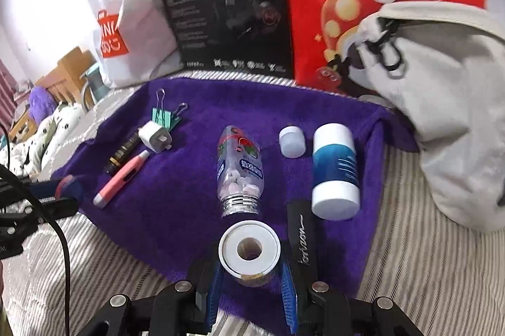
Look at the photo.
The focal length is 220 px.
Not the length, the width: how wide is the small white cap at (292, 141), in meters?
Best guess: 0.024m.
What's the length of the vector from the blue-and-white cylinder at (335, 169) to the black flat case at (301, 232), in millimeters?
roughly 51mm
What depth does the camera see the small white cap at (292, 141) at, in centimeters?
Close to 18.6cm.
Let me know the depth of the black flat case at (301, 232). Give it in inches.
Estimated at 5.9in.
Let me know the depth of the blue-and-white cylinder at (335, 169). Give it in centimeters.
Approximately 14.6cm.
